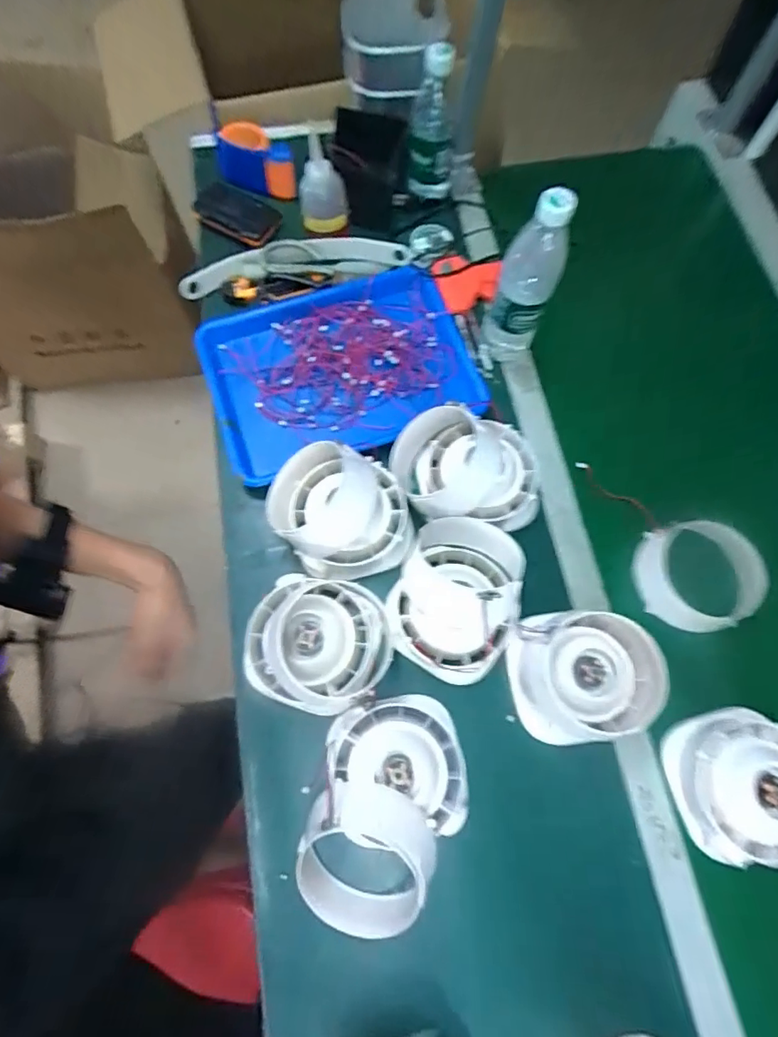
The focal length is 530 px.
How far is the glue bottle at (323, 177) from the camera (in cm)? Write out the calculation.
Endpoints: (311, 128), (328, 236)
Actual size ≈ 14.9 cm
Size in the image = √((328 − 311)² + (236 − 128)²) = 109 px
Distance from the camera = focal length × actual size / size in the image = 530 × 14.9 / 109 = 72.4 cm
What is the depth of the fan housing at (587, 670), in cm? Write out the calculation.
Endpoints: (507, 678), (669, 678)
Actual size ≈ 16.9 cm
Size in the image = 669 − 507 = 162 px
Distance from the camera = focal length × actual size / size in the image = 530 × 16.9 / 162 = 55.3 cm
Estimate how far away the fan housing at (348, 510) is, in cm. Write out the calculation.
Endpoints: (265, 510), (409, 511)
Actual size ≈ 16.7 cm
Size in the image = √((409 − 265)² + (511 − 510)²) = 144 px
Distance from the camera = focal length × actual size / size in the image = 530 × 16.7 / 144 = 61.5 cm
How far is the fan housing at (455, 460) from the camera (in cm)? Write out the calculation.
Endpoints: (388, 468), (535, 468)
Actual size ≈ 17.4 cm
Size in the image = 535 − 388 = 147 px
Distance from the camera = focal length × actual size / size in the image = 530 × 17.4 / 147 = 62.7 cm
